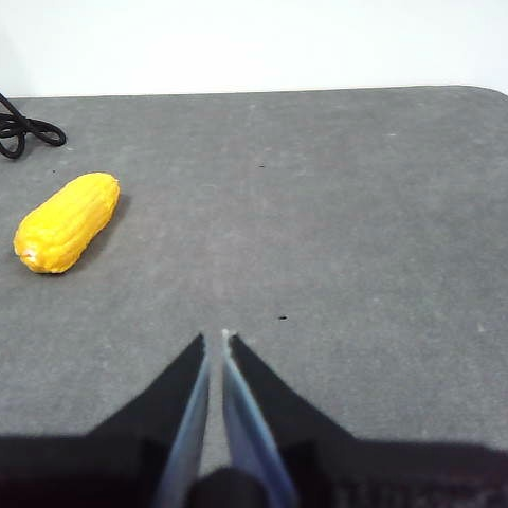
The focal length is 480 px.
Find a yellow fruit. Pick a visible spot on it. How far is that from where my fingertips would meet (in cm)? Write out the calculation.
Where the fingertips would meet: pixel (220, 344), depth ≈ 13.4 cm
Yellow fruit: pixel (56, 232), depth ≈ 34.1 cm
Forward = object depth − fingertip depth = 34.1 − 13.4 = 20.7 cm
Right of the fingertips ≈ -11.7 cm
Down from the fingertips ≈ -4.0 cm
Distance = √(forward² + right² + down²) = √(20.7² + (-11.7)² + (-4.0)²) = 24.1 cm
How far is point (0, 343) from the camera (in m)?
0.30
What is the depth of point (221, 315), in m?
0.32
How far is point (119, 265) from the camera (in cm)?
36.5
